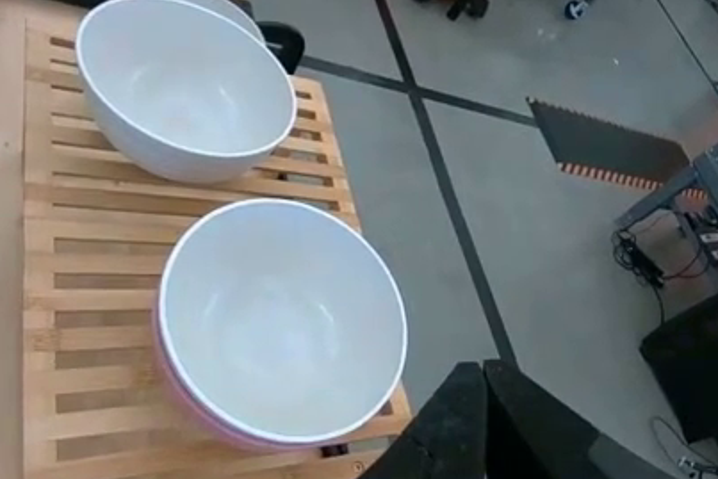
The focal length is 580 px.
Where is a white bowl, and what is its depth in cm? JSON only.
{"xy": [191, 97], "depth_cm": 45.2}
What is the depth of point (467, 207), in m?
2.282
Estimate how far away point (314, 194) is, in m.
0.513
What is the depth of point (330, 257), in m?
0.382
